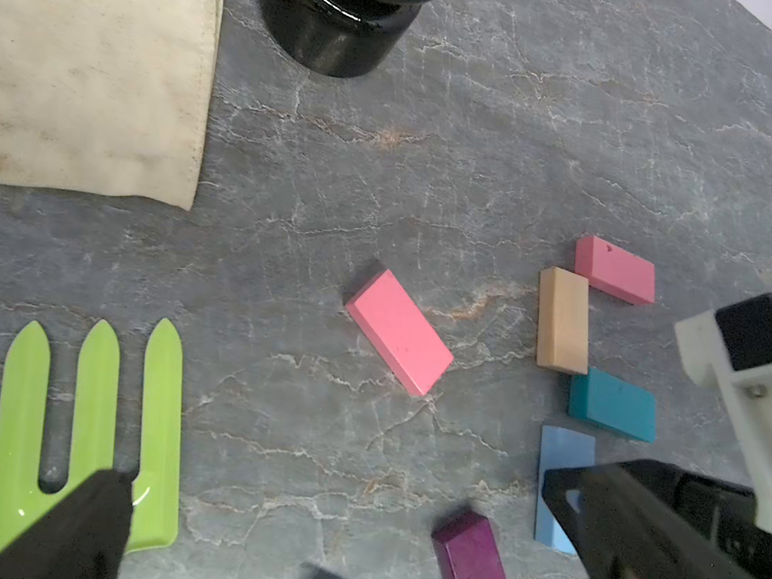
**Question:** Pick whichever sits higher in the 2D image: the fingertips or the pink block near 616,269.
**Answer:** The pink block near 616,269.

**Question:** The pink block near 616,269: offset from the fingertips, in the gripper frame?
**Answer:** 0.190 m right, then 0.085 m down, then 0.218 m forward.

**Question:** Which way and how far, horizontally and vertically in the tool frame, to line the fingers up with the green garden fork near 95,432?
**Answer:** 0.105 m left, then 0.075 m down.

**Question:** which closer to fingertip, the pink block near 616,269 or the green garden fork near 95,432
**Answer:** The green garden fork.

